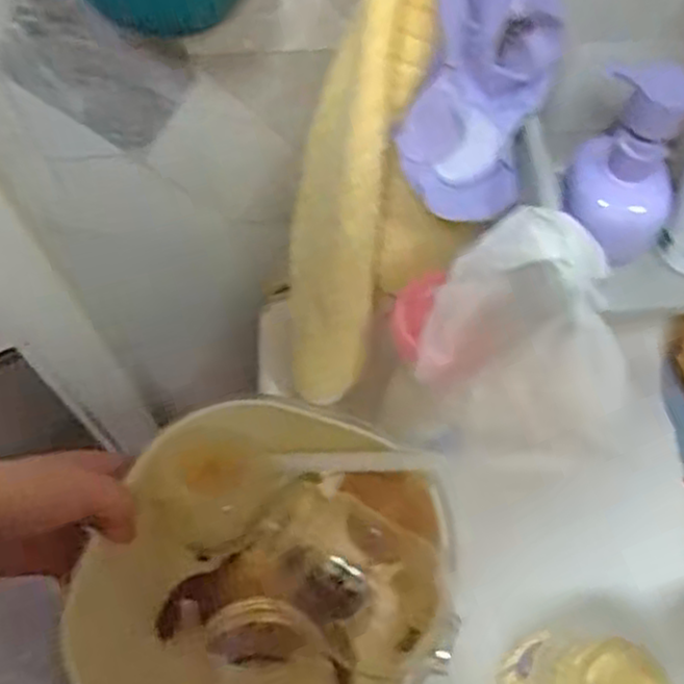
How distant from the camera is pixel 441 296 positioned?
42.2 centimetres

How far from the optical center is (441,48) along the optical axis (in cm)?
36.0

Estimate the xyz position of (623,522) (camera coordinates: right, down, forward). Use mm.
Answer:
(226, 144, 609)

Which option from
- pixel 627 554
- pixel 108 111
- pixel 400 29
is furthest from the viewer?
pixel 627 554

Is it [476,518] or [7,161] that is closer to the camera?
[7,161]

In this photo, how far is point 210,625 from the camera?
1.389ft

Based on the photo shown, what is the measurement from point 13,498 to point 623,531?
17.20 inches

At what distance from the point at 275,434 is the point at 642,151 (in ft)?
0.90

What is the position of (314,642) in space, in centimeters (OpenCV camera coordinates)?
(-1.2, 15.9, 42.8)

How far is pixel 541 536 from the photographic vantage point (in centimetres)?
63.1

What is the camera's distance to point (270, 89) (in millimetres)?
440

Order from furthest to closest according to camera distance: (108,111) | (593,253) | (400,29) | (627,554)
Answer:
(627,554) → (108,111) → (593,253) → (400,29)

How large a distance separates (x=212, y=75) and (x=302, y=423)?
212mm

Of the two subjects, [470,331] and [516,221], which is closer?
[516,221]

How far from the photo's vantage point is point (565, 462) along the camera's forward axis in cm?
63.0

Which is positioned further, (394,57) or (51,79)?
(51,79)

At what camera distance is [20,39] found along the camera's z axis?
1.301 feet

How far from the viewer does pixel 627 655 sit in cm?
49.8

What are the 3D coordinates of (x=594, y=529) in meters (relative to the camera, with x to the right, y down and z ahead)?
(0.206, 0.151, 0.617)

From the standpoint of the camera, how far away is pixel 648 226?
0.42 m

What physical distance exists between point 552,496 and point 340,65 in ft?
1.33

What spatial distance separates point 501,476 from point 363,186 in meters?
0.33

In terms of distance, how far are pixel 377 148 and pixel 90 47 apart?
0.511 feet
